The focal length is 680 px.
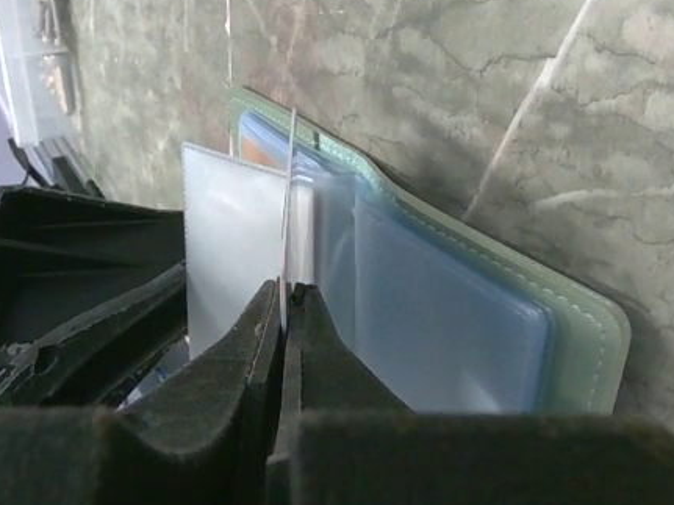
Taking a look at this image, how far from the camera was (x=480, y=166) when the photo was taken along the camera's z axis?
0.455 ft

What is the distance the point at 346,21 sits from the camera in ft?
0.545

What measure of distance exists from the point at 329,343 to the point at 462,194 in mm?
56

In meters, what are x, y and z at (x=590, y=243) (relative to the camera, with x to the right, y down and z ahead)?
(0.044, -0.002, 0.120)

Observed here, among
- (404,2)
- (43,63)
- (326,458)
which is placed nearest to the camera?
(326,458)

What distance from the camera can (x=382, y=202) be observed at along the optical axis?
0.539ft

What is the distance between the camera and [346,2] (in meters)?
0.164

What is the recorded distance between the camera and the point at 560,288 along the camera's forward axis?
0.410 ft

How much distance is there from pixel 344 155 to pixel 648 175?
85mm

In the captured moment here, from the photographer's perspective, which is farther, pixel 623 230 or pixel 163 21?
pixel 163 21

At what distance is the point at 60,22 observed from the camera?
43.6 centimetres

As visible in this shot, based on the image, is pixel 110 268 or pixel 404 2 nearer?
pixel 404 2

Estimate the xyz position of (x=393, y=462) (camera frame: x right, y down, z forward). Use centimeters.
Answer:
(0.3, 1.0, 3.2)

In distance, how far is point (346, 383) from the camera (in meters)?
0.090

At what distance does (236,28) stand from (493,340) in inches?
5.45

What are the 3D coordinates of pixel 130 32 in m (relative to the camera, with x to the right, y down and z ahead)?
(-0.101, -0.107, 0.321)

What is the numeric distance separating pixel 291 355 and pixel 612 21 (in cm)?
7.1

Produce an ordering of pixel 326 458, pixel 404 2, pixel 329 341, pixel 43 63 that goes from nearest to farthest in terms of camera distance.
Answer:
1. pixel 326 458
2. pixel 329 341
3. pixel 404 2
4. pixel 43 63

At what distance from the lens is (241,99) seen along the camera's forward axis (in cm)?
22.9

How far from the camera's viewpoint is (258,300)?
12.9cm

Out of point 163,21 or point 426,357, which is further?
point 163,21

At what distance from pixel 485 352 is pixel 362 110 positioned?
67 millimetres

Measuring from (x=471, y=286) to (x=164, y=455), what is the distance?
0.107 metres
